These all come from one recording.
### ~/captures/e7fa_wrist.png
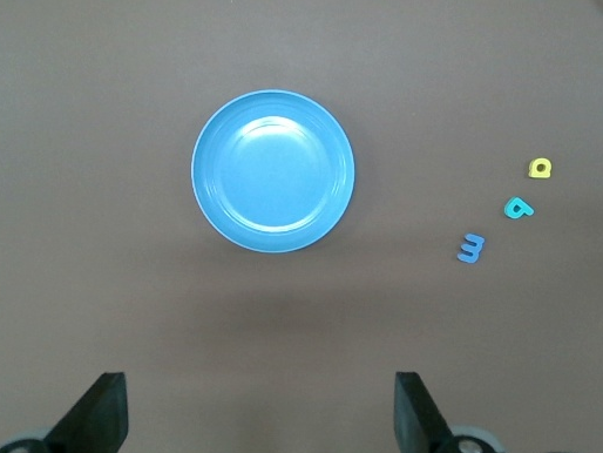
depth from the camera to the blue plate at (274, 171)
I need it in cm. 56.5 cm
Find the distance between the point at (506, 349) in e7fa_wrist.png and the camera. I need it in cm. 61.9 cm
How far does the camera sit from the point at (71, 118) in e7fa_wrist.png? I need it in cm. 55.7 cm
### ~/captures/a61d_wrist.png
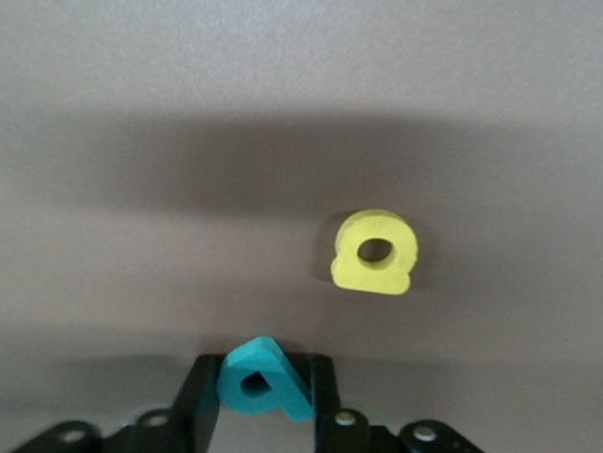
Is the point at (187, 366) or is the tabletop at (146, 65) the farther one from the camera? The point at (187, 366)
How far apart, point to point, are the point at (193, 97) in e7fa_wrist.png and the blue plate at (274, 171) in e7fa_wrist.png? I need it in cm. 13.5 cm
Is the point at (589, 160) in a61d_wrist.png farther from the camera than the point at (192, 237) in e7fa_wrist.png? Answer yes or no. No
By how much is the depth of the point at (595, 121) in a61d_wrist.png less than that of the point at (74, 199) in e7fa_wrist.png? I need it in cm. 44.3 cm
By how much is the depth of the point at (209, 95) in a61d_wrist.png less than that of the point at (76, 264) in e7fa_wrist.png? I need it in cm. 46.6 cm
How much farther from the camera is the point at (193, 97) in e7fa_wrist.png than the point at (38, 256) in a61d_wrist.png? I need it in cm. 41.4 cm
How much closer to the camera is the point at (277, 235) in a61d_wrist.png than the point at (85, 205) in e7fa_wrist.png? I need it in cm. 43.7 cm
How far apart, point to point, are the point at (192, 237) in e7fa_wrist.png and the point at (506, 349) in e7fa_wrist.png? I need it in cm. 44.4 cm
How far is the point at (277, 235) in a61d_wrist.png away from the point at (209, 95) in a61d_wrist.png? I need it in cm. 4.6 cm
